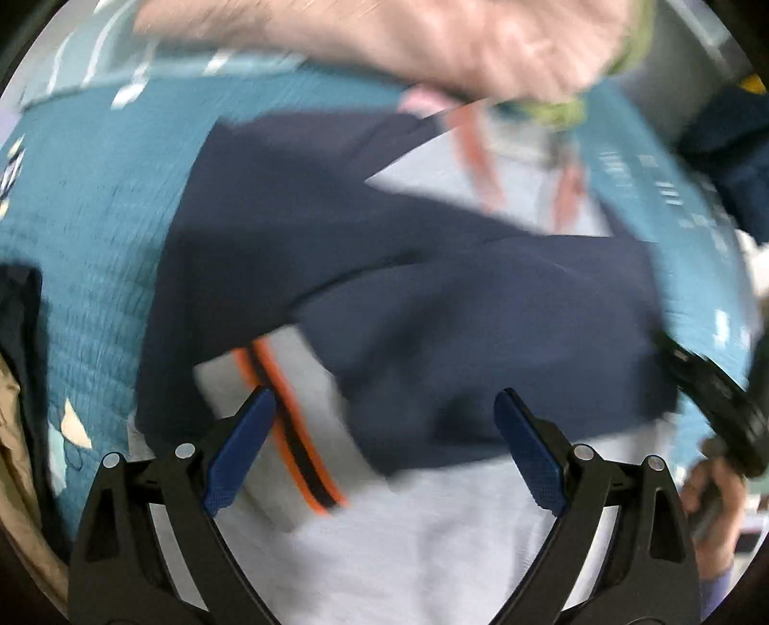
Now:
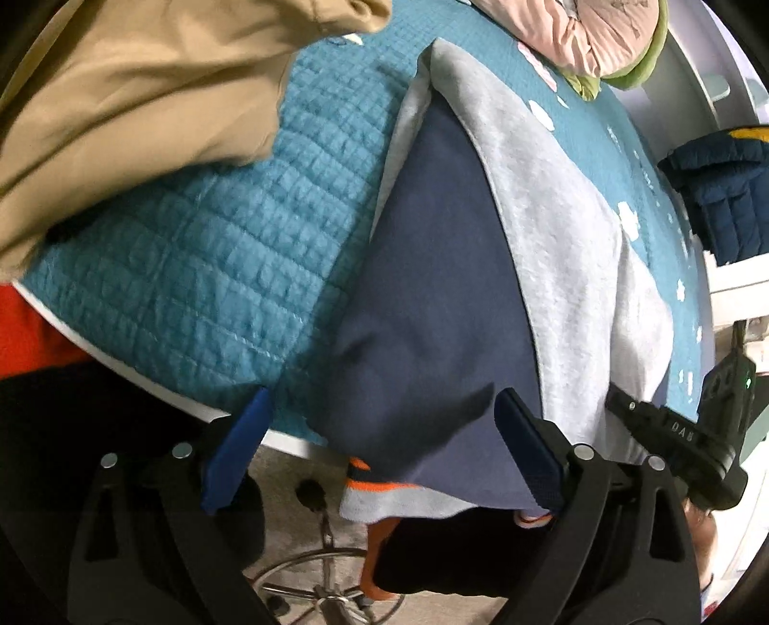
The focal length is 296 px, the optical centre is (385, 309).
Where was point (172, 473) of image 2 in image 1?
on the gripper
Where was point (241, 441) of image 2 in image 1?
on the gripper
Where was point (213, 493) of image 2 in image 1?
on the gripper
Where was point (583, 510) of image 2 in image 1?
on the gripper
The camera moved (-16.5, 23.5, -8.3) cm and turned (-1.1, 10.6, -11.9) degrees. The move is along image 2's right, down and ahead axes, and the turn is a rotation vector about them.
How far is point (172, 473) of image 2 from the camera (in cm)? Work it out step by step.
In image 1: it moves with the camera, so can't triangulate
Estimated depth ~ 5.3 cm
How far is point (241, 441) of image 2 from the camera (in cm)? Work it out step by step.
In image 1: it moves with the camera, so can't triangulate
Estimated depth ~ 7.6 cm
